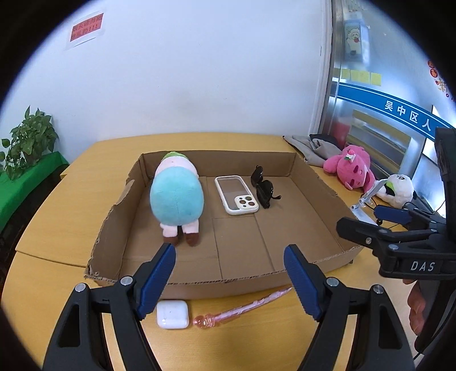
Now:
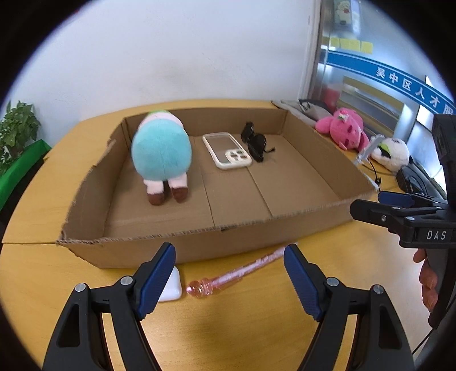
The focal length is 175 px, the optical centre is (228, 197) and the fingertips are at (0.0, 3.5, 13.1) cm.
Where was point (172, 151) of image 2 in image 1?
[187, 204]
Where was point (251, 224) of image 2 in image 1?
[249, 278]
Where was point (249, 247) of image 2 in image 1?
[249, 291]
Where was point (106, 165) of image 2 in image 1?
[125, 203]
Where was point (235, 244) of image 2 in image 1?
[236, 290]
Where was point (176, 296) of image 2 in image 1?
[183, 326]
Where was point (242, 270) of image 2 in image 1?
[240, 309]
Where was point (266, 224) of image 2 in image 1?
[262, 277]
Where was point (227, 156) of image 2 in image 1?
[236, 202]
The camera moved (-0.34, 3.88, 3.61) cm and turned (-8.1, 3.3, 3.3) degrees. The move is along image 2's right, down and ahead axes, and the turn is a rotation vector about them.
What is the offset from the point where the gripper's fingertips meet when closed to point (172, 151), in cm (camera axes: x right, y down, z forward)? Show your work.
Same point in image 1: (187, 204)
Lens distortion: too large to triangulate
Depth by eye ≈ 22.4 cm
Right of the camera ≈ -7.7 cm
Down from the camera ≈ -6.2 cm
From the fingertips = (right, down, depth) - fingertips = (-7.7, -6.2, 22.4) - (0.0, 3.5, 13.1) = (-7.7, -9.7, 9.3) cm
Would closing now pinch that exact spot? no
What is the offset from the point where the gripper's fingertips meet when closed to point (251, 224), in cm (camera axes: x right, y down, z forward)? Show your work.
Same point in image 1: (249, 278)
Lens distortion: too large to triangulate
Depth by eye ≈ 15.1 cm
Right of the camera = (x - centre x) * depth / focal length = (251 - 228) * 15.1 / 175 = 2.0 cm
Down from the camera = (y - centre y) * depth / focal length = (224 - 197) * 15.1 / 175 = 2.3 cm
From the fingertips = (right, down, depth) - fingertips = (2.0, 2.3, 15.1) - (0.0, 3.5, 13.1) = (2.0, -1.2, 2.0) cm
Would closing now pinch that exact spot? no
